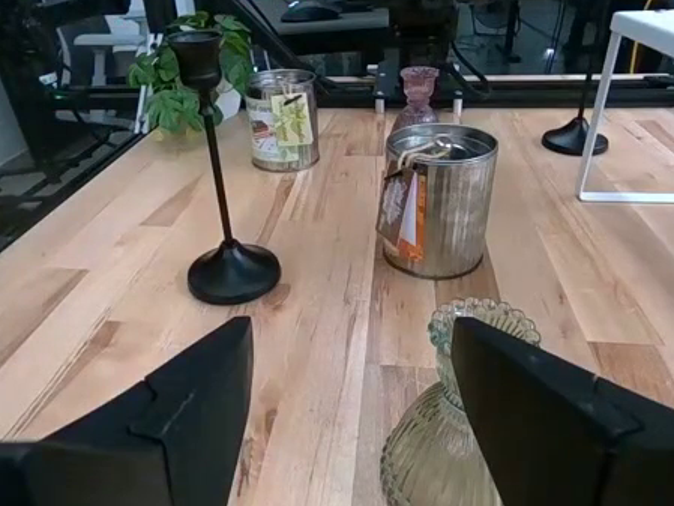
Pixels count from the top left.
The photo places the spot at pixel (260, 352) at a depth of 29.9 cm.
The range from the camera to the spot at pixel (511, 443) is 8.3 cm.
Comparing the spot at pixel (404, 53) and the spot at pixel (132, 383), the more distant object is the spot at pixel (404, 53).
